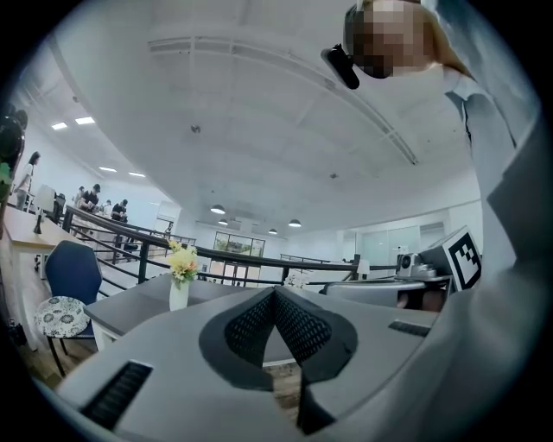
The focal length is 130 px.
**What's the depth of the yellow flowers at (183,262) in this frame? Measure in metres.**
Approx. 0.388 m

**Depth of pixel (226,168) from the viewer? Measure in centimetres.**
Approx. 387.1 cm

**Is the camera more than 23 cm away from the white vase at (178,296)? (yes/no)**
Yes

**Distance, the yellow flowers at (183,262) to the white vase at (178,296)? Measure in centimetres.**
Approx. 16.0 cm

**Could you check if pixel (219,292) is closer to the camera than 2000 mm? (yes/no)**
Yes

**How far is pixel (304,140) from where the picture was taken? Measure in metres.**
Approx. 2.638 m

